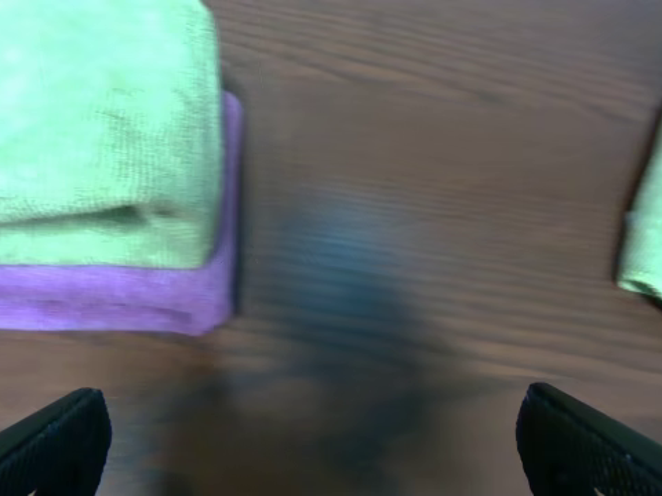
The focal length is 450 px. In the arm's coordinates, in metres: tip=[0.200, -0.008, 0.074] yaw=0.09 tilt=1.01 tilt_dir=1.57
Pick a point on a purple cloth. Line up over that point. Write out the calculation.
Purple cloth: pixel (8, 296)
Spot straight below the gripper: (267, 455)
Offset right in the picture ≈ -0.099 m
Offset up in the picture ≈ 0.048 m
Picture right, in the arm's axes = (cos(yaw), sin(yaw)) = (cos(0.09), sin(0.09)) = (0.996, 0.090)
Picture up, in the arm's axes = (-sin(yaw), cos(yaw)) = (-0.090, 0.996)
Move = offset right × picture right + offset up × picture up = -0.099 × (0.996, 0.090) + 0.048 × (-0.090, 0.996) = (-0.103, 0.039) m
New position = tip + move = (0.200, -0.008) + (-0.103, 0.039) = (0.097, 0.031) m
Length of the move = √((-0.103)² + 0.039²) = 0.110 m
Lined up before the move (within 0.02 m)? 0.110 ≥ 0.02, so no
